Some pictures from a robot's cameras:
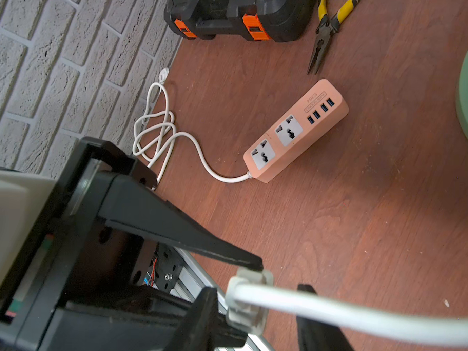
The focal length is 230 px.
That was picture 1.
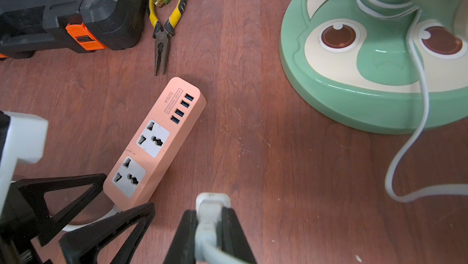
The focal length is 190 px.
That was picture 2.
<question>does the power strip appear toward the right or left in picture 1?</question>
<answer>right</answer>
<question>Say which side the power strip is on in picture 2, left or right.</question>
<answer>left</answer>
